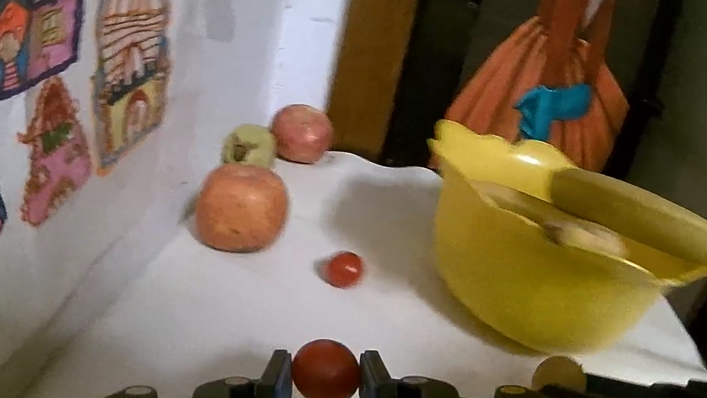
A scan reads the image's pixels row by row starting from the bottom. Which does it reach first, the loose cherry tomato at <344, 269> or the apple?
The loose cherry tomato.

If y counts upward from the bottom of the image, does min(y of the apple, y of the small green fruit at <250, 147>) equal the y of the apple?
Yes.

